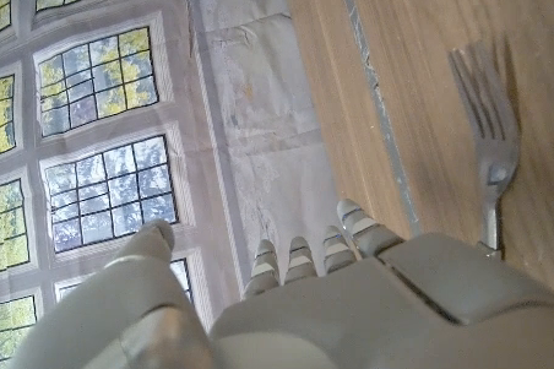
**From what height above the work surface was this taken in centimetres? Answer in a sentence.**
The camera is at 11.0 cm.

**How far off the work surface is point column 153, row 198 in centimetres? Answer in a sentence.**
Its height is 33.8 cm.

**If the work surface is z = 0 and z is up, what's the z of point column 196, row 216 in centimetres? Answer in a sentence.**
Its height is 26.2 cm.

